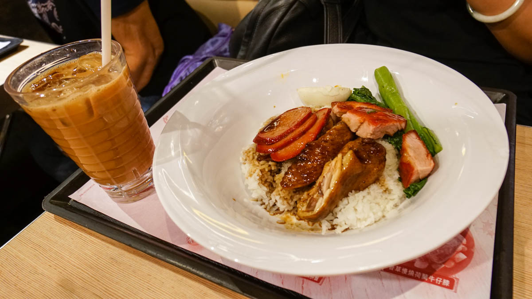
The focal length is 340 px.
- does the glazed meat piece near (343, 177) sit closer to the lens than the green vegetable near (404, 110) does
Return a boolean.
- true
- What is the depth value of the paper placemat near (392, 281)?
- 9.4 inches
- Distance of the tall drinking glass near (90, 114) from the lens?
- 10.4 inches
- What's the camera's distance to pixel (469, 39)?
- 15.6 inches
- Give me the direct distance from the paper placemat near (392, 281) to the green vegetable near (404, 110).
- 5.9 inches
